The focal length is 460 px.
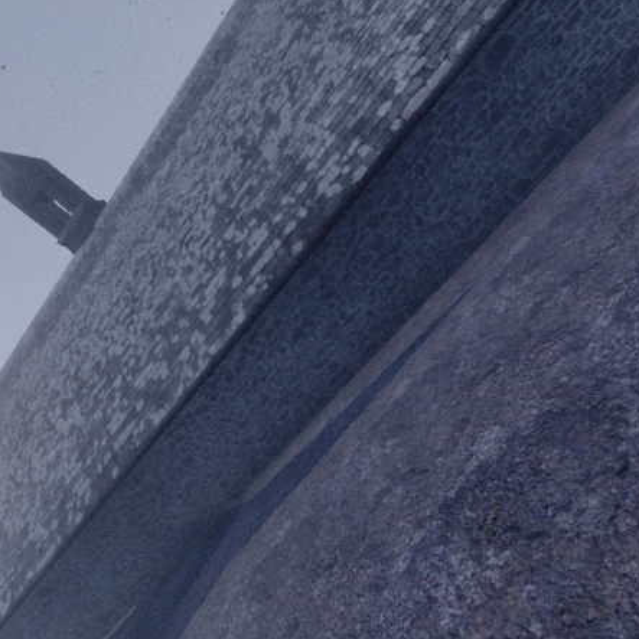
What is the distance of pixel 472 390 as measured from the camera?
5.98m

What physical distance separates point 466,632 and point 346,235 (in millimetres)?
8366

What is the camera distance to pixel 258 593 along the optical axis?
6.97 meters

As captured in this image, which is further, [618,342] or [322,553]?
[322,553]

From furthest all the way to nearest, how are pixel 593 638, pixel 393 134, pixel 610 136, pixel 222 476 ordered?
pixel 222 476
pixel 393 134
pixel 610 136
pixel 593 638

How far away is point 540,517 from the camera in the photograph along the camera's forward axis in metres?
3.54

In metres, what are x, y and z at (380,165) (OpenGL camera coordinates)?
(1.28, 3.11, -9.90)

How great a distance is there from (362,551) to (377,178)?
298 inches

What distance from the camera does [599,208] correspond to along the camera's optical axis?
6726mm

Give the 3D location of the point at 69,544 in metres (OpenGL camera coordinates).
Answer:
(-7.29, -6.64, -13.27)

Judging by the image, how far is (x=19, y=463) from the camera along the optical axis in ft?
53.0

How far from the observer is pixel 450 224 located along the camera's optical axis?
10.2 m

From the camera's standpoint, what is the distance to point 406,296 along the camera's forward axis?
10712 millimetres

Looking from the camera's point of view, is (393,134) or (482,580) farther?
(393,134)

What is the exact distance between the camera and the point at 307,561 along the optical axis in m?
6.36

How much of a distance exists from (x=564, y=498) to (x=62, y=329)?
58.4 feet

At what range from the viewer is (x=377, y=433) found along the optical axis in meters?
7.61

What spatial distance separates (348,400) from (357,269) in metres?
2.99

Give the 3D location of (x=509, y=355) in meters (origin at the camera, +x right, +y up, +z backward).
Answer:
(2.48, -0.48, -5.82)

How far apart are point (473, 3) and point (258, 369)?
28.8 feet

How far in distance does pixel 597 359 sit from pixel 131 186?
636 inches

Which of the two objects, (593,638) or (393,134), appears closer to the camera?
(593,638)

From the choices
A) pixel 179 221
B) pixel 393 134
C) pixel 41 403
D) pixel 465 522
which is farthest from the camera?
pixel 41 403
